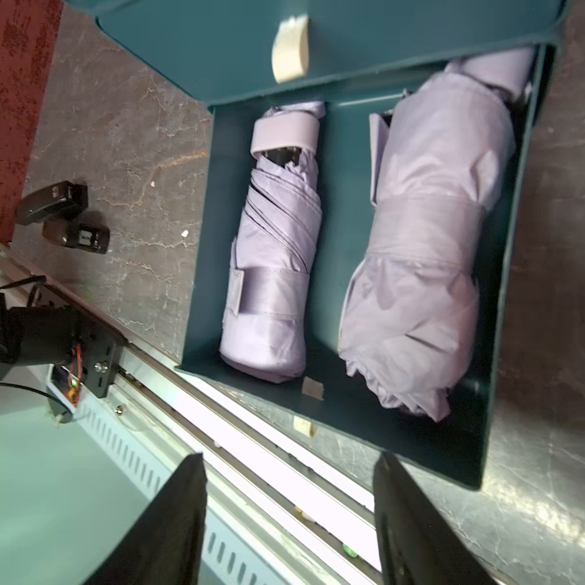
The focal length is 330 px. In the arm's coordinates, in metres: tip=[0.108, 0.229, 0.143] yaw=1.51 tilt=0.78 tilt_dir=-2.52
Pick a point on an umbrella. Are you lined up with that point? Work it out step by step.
Umbrella: at (263, 348)
Spot straight below the gripper: (399, 394)
Offset right in the picture ≈ -0.074 m
Offset up in the picture ≈ 0.027 m
Picture right, in the arm's axes = (cos(yaw), sin(yaw)) = (cos(1.51), sin(1.51)) = (0.061, 0.998)
Picture up, in the arm's axes = (-sin(yaw), cos(yaw)) = (-0.998, 0.061)
Move = offset right * picture right + offset up * picture up = -0.074 * (0.061, 0.998) + 0.027 * (-0.998, 0.061) = (-0.031, -0.072) m
Target = tip + move = (0.108, 0.229) + (-0.031, -0.072) = (0.077, 0.157) m
Length of the move = sqrt((-0.031)^2 + (-0.072)^2) = 0.078 m
Lined up (within 0.02 m)? 0.078 >= 0.02, so no
